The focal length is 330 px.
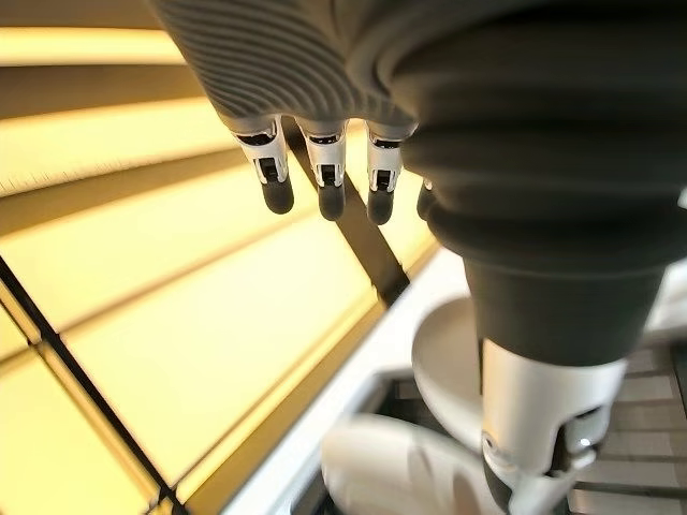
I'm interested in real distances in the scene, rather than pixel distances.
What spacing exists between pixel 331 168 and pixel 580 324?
4.81 inches

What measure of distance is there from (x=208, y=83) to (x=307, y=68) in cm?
2.7

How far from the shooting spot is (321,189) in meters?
0.172

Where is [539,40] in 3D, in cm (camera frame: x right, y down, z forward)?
(2.4, -3.0, 4.2)

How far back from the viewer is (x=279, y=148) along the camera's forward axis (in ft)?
0.433

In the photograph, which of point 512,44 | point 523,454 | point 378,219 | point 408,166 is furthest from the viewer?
point 378,219

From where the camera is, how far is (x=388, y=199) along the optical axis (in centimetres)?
16.9

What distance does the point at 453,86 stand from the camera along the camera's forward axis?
5.1cm

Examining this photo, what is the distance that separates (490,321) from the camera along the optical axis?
2.92 inches

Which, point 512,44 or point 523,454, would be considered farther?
point 523,454

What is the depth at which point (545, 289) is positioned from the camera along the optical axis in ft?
0.203

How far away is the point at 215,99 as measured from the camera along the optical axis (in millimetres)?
85

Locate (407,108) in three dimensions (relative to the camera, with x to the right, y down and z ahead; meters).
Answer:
(0.011, -0.031, 0.060)

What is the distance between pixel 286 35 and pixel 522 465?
0.110 meters

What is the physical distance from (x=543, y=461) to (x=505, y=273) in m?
0.054

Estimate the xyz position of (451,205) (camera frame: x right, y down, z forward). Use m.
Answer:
(0.020, -0.014, 0.064)

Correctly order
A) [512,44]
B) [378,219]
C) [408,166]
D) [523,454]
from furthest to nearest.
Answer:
1. [378,219]
2. [523,454]
3. [408,166]
4. [512,44]

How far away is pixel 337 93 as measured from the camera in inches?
2.93

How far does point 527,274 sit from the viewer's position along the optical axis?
0.061 meters

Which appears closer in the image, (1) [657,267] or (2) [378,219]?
(1) [657,267]

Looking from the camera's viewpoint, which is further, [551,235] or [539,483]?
[539,483]

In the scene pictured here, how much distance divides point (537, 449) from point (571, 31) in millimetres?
85

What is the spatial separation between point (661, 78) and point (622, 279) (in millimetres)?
30
